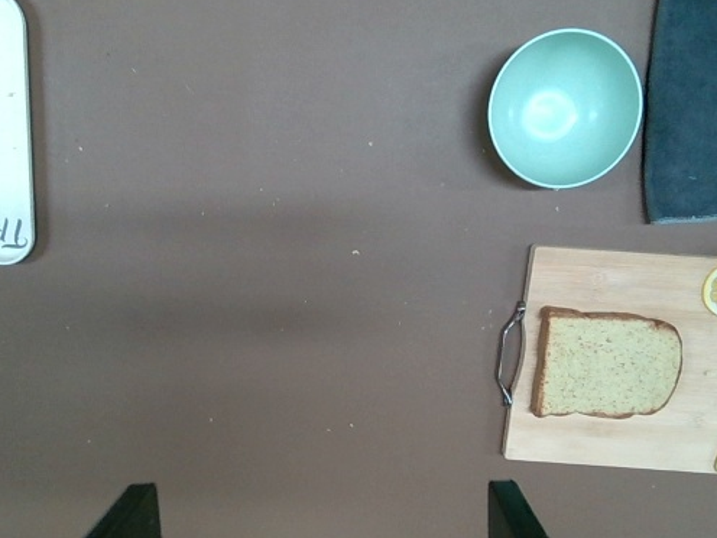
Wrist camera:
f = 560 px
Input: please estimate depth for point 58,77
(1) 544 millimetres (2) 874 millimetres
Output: 1
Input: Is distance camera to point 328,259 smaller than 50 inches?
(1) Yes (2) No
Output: 1
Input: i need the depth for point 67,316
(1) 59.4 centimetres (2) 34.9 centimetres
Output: 1
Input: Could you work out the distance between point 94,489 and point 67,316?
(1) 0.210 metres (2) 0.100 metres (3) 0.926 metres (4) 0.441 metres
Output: 1
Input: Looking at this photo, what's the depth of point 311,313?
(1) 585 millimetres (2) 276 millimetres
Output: 1
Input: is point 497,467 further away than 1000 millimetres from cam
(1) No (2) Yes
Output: 1
